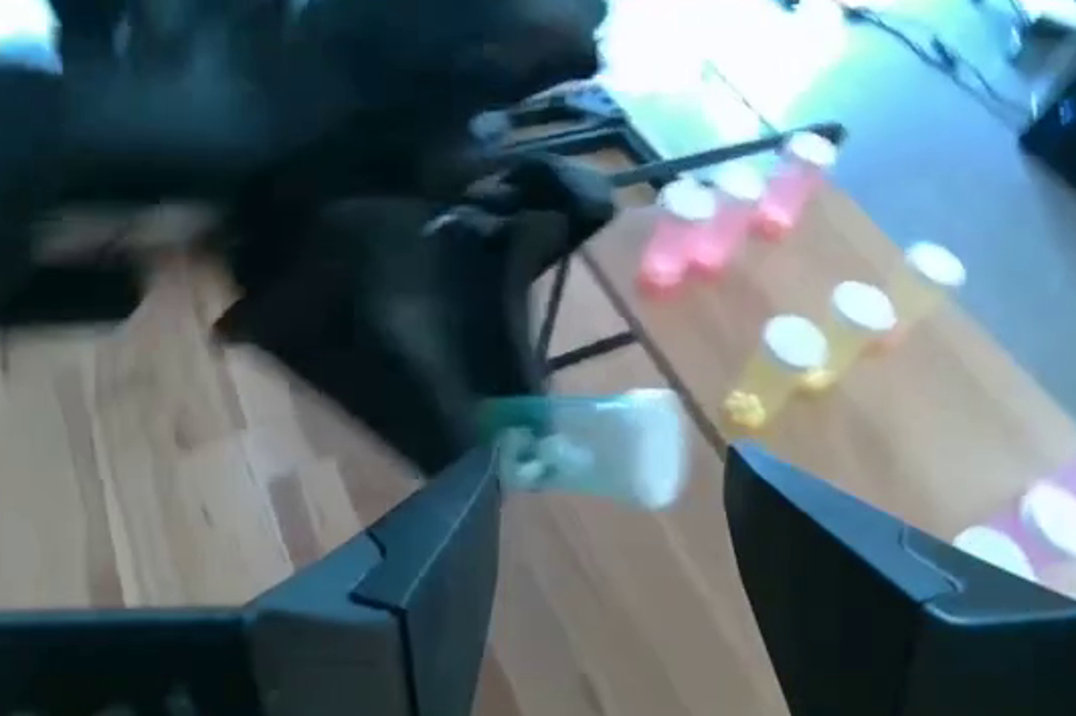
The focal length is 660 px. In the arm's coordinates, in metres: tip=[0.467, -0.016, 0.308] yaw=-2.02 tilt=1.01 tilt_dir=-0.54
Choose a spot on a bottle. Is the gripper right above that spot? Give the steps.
Bottle: pixel (589, 448)
Spot straight below the gripper: below the picture
Offset right in the picture ~ -0.001 m
Offset up in the picture ~ 0.016 m
Picture right, in the arm's axes = (cos(yaw), sin(yaw)) = (cos(-2.02), sin(-2.02)) = (-0.434, -0.901)
Picture up, in the arm's axes = (-sin(yaw), cos(yaw)) = (0.901, -0.434)
Move = offset right * picture right + offset up * picture up = -0.001 * (-0.434, -0.901) + 0.016 * (0.901, -0.434) = (0.015, -0.006) m
Target = tip + move = (0.467, -0.016) + (0.015, -0.006) = (0.482, -0.022) m
Distance to move = sqrt(0.015**2 + (-0.006)**2) = 0.016 m
Lined up (within 0.02 m)? 0.016 < 0.02, so yes
